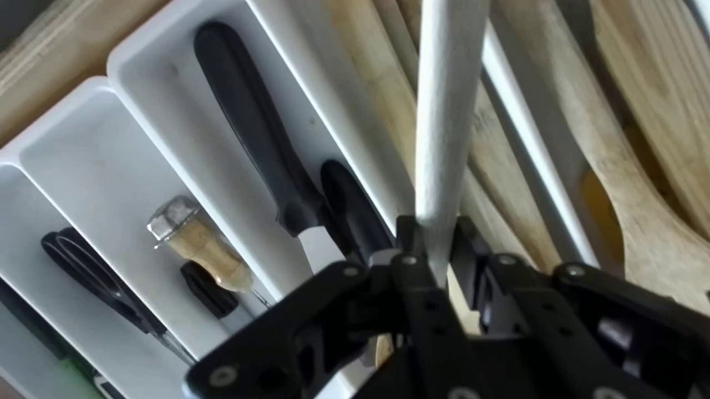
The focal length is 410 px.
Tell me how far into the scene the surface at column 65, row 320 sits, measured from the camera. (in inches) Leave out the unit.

13.1

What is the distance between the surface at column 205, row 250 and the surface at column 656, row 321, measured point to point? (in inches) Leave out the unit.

10.4

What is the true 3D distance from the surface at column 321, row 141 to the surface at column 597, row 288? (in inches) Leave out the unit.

7.6

